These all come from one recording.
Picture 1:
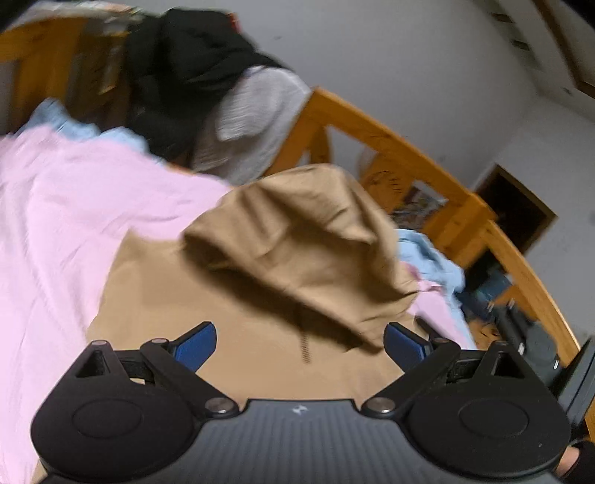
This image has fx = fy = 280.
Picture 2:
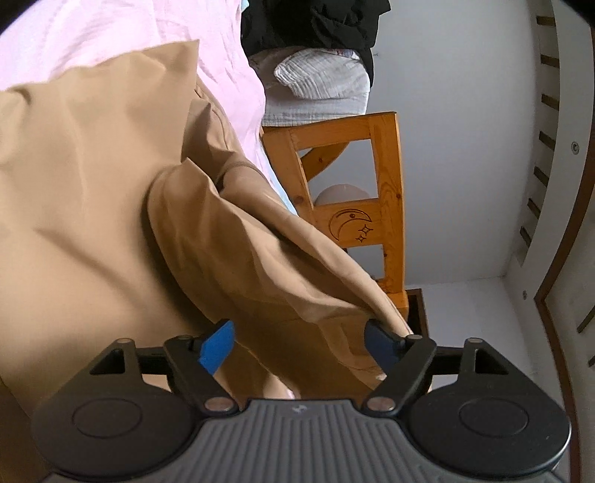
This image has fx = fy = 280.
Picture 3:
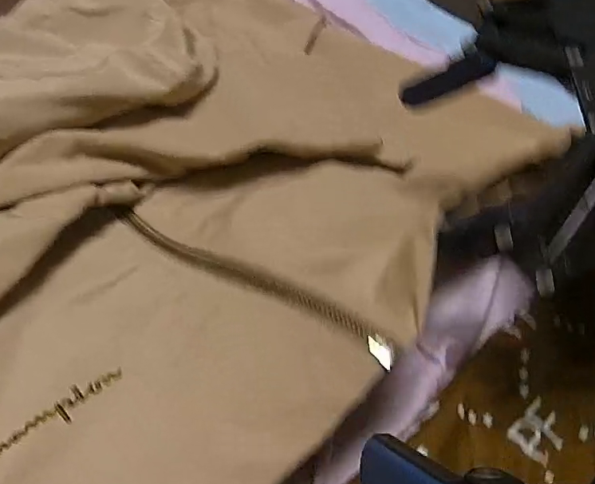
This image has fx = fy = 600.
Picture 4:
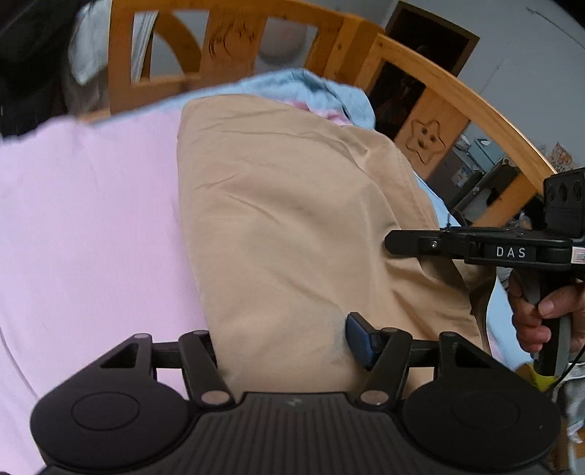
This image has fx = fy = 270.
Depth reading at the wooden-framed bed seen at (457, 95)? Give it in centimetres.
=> About 39.4 cm.
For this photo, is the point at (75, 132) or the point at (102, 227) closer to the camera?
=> The point at (102, 227).
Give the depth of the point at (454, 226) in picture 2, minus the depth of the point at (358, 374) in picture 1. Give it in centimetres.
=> 193.4 cm.
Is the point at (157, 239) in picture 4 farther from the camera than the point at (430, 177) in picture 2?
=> Nope.
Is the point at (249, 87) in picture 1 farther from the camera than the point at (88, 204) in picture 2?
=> Yep.
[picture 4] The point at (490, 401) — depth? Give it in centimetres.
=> About 4.7 cm.
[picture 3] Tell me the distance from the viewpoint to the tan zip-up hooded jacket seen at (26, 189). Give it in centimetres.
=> About 27.7 cm.
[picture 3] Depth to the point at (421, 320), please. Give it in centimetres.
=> About 26.8 cm.
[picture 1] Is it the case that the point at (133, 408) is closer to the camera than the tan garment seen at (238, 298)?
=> Yep.
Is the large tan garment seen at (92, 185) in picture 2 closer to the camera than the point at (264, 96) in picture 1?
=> Yep.
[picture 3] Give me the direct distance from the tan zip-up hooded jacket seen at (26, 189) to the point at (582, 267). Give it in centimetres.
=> About 25.7 cm.
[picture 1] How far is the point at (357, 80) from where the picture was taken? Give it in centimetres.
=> About 163.2 cm.
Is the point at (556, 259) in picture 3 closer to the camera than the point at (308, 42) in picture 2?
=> Yep.
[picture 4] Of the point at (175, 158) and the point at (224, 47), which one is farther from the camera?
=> The point at (224, 47).
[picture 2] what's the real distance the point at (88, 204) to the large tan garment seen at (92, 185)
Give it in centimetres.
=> About 1.2 cm.
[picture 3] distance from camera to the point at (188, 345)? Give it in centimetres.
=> About 22.8 cm.
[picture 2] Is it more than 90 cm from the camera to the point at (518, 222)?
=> Yep.
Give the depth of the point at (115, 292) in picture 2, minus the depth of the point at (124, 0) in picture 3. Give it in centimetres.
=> -26.2 cm.
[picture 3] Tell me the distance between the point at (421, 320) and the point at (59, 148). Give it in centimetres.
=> About 20.4 cm.
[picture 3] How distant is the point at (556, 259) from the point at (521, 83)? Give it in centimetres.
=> About 38.4 cm.
